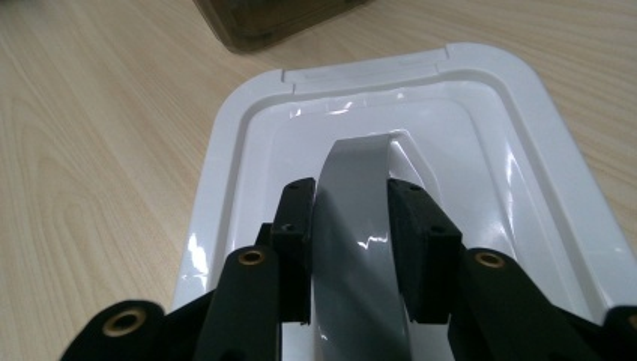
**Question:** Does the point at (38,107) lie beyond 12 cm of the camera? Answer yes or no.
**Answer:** Yes.

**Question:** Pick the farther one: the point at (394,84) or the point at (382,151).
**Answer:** The point at (394,84).

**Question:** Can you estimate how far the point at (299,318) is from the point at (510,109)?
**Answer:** About 15.0 cm.

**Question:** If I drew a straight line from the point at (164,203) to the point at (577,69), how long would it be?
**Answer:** About 22.7 cm.

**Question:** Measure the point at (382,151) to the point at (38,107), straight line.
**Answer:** About 26.8 cm.

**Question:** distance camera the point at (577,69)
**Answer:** About 16.8 cm.

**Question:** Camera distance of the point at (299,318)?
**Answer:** About 7.3 cm.

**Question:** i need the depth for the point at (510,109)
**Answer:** About 16.3 cm.

